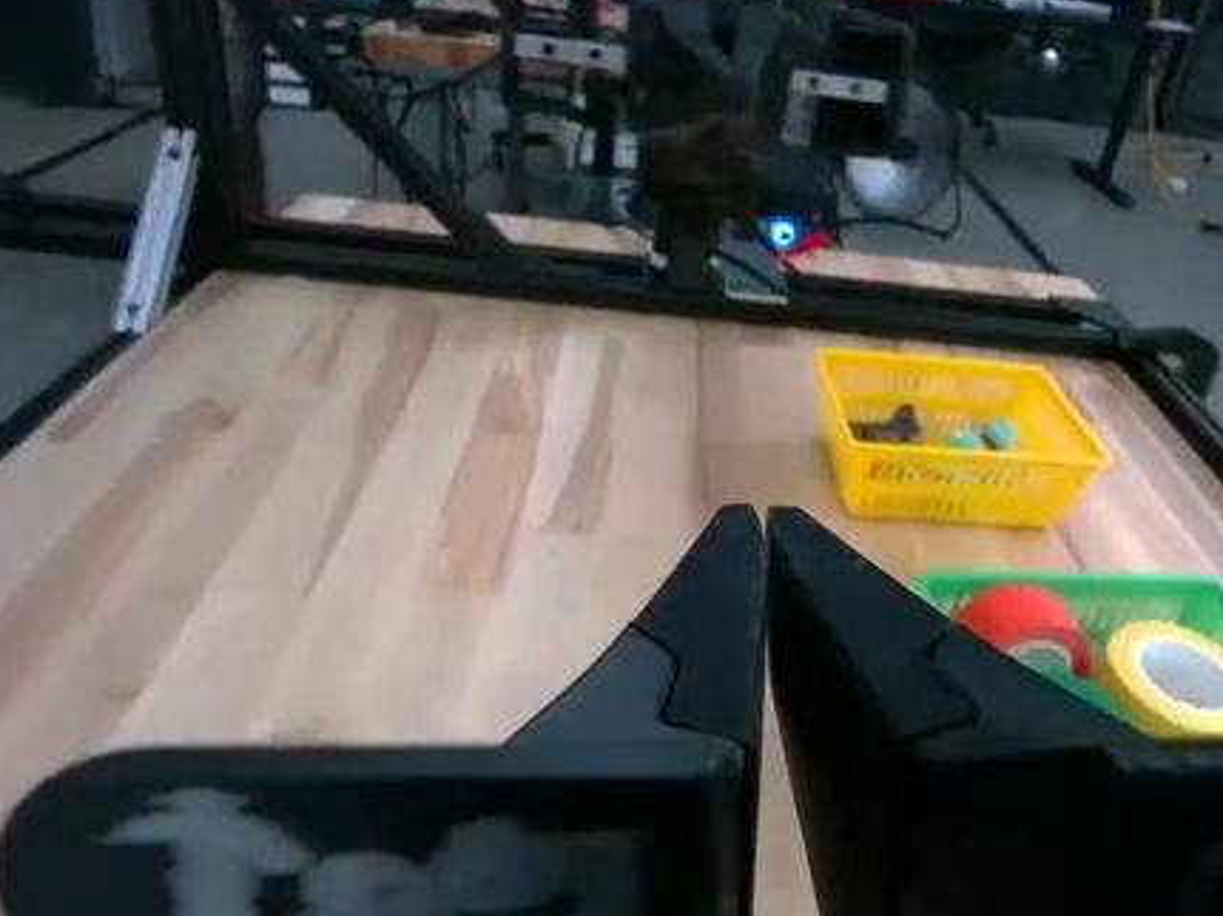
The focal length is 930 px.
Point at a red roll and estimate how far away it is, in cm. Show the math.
Position in the image: (1019, 615)
Opposite edges: (983, 594), (1090, 658)
Size in the image = √((1090 − 983)² + (658 − 594)²) = 125 px
Real size ≈ 5.1 cm
Distance from the camera = focal length × real size / size in the image = 930 × 5.1 / 125 = 37.9 cm
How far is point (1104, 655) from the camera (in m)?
0.38
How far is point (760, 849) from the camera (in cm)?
34.3
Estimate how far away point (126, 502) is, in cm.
46.5
